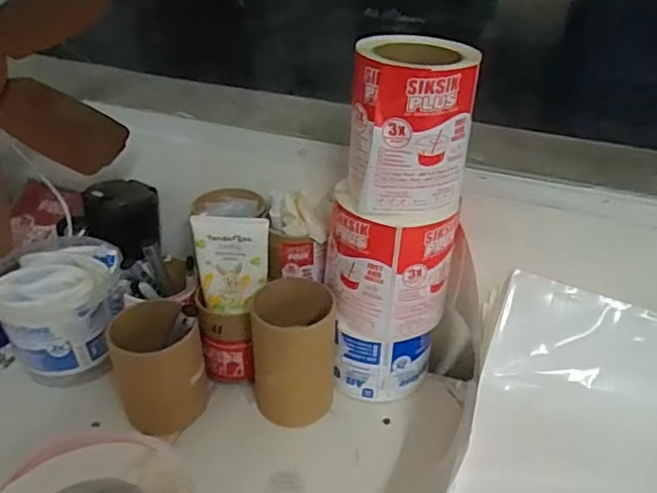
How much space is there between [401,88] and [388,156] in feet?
0.185

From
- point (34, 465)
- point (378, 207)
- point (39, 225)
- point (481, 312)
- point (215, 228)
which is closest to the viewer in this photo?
point (34, 465)

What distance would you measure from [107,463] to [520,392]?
387 mm

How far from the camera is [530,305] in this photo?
1.970ft

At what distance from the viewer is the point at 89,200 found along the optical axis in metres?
0.689

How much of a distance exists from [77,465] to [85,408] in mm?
232

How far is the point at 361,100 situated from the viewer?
1.610ft

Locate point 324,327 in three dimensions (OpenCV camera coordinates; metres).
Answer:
(-0.003, 0.076, 0.550)

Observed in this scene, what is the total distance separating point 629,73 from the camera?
2.480 metres

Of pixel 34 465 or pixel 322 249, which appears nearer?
pixel 34 465

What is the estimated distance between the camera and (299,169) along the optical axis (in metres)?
0.658

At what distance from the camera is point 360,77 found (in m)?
0.490

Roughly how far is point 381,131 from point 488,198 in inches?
6.94

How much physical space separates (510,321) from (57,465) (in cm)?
42.8

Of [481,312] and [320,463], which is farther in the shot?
[481,312]

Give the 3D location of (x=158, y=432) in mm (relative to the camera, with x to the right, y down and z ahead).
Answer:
(-168, 184, 596)

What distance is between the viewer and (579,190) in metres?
0.562

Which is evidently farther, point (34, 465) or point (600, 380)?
point (600, 380)

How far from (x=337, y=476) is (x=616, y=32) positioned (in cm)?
260.1

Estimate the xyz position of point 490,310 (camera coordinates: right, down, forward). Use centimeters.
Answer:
(18.2, 7.2, 64.6)

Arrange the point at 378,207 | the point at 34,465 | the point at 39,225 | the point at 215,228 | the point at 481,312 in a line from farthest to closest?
the point at 39,225 → the point at 481,312 → the point at 215,228 → the point at 378,207 → the point at 34,465

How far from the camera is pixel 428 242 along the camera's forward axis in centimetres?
52.3

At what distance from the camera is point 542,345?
59.5 cm
